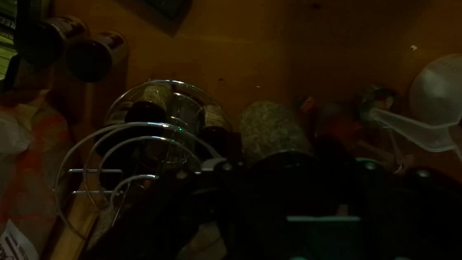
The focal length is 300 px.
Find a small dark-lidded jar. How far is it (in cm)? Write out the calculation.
Position in the image: (95, 54)
Edge pixels: (89, 39), (106, 74)
Size in the image = √((106 − 89)² + (74 − 39)²) = 39 px
Real size ≈ 4.1 cm
Depth = focal length × real size ÷ size in the image = 300 × 4.1 ÷ 39 = 31.5 cm
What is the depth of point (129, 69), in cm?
42.5
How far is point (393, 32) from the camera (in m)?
0.411
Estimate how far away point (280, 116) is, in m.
0.195
